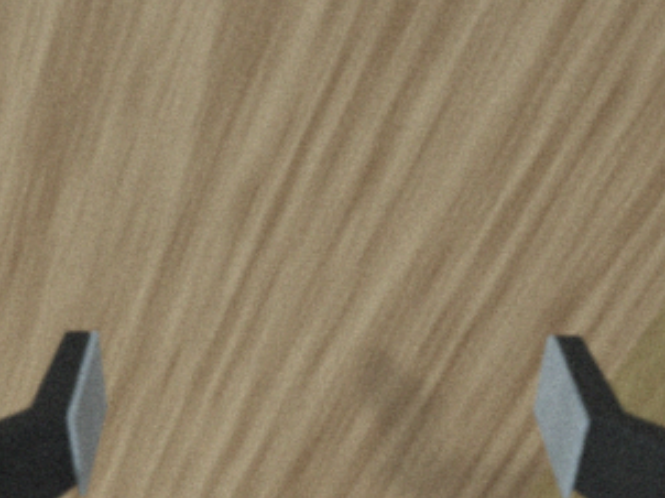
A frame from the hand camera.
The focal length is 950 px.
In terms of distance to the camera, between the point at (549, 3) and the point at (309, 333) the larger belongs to the point at (309, 333).
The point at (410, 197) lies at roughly 27.8 cm from the camera.
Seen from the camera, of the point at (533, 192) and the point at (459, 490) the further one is the point at (459, 490).
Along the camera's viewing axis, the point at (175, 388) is 30.6 cm out.
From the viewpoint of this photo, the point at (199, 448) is 31.8 cm away.
